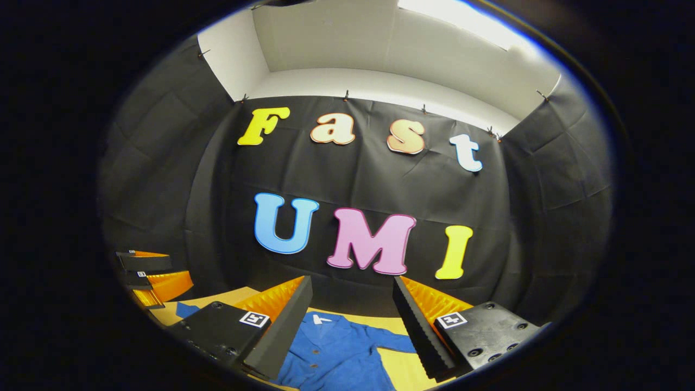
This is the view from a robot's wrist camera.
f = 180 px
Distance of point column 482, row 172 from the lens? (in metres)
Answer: 0.800 m
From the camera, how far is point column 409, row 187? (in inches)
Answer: 31.6 in
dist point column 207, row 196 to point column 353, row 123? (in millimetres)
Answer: 1006 mm
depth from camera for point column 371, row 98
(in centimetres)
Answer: 106.1 cm
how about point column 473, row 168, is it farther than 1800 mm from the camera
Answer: no
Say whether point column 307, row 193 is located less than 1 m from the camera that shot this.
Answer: yes
